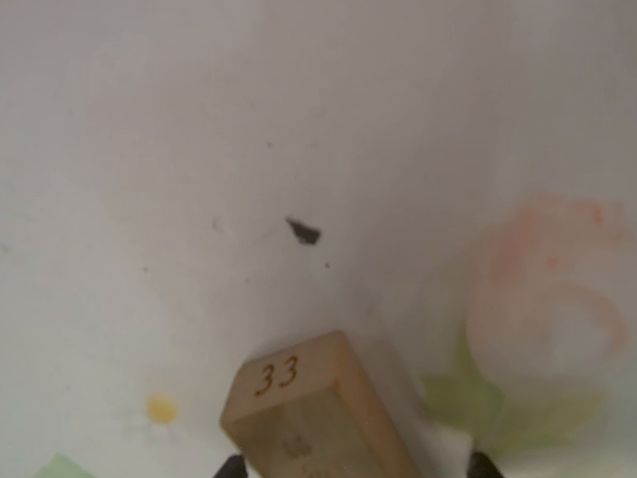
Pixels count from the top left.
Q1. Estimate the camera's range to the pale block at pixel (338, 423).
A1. Around 7 centimetres.

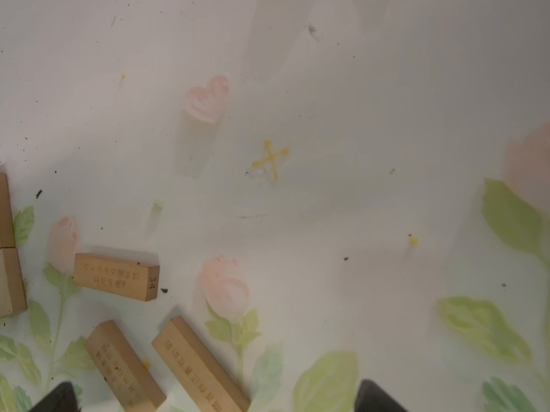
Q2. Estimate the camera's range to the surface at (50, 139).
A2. Around 24 centimetres.

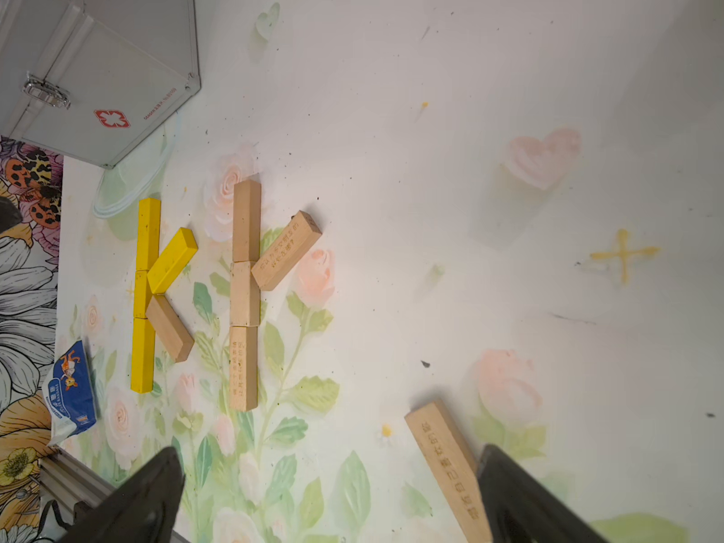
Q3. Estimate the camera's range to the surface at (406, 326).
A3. Around 23 centimetres.

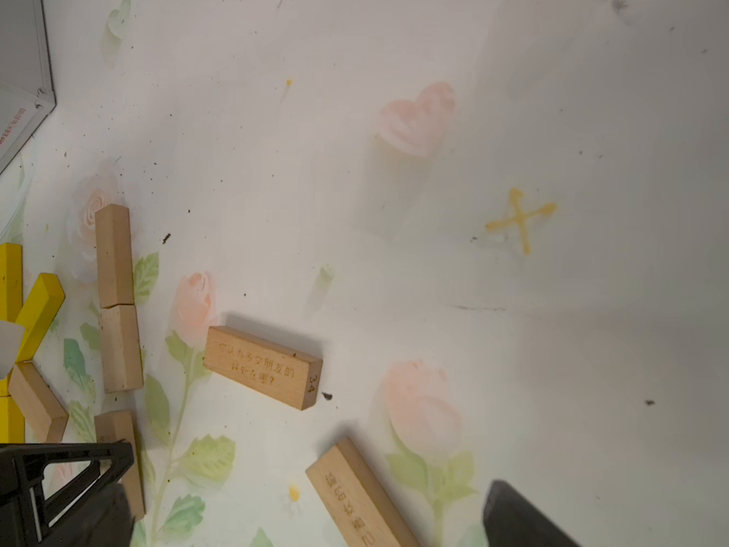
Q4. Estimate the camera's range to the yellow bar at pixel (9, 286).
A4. Around 32 centimetres.

